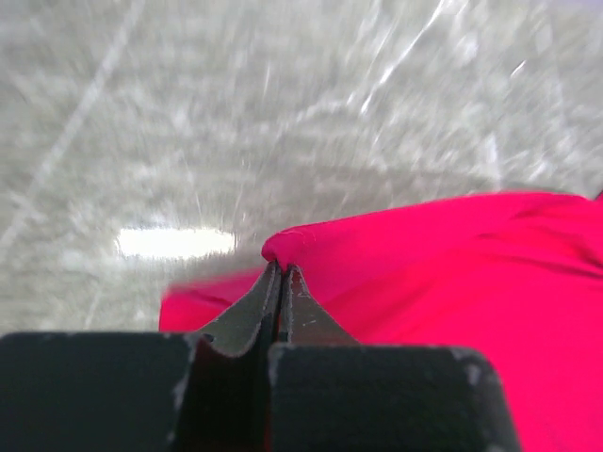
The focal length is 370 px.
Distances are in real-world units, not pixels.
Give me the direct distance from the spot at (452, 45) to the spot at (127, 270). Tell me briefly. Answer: approx 38.0 centimetres
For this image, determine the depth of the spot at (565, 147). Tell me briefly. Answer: I'd say 40.2 centimetres.
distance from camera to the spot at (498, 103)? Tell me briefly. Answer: Roughly 38.6 centimetres from the viewpoint.
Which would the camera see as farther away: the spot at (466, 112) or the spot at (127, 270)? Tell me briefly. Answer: The spot at (466, 112) is further away.
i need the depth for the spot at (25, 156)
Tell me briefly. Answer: 27.9 centimetres, roughly.
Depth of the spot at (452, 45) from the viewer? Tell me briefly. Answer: I'd estimate 37.9 centimetres.
